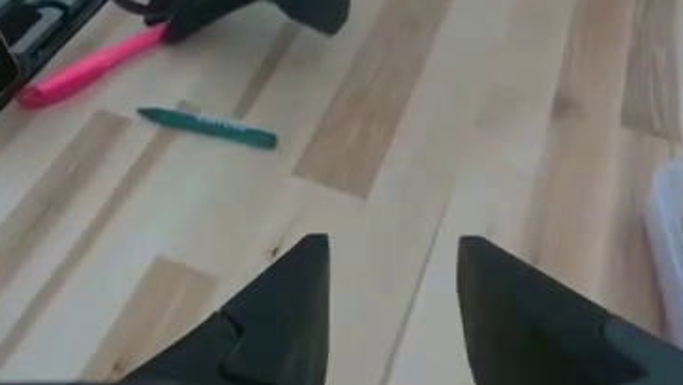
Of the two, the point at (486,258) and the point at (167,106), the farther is the point at (167,106).
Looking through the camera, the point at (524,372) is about 3.1 inches away.
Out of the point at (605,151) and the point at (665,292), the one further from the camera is the point at (605,151).
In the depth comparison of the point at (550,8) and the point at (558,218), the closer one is the point at (558,218).
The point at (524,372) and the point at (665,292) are 10.9 inches apart.
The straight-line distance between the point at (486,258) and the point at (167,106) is 12.6 inches.
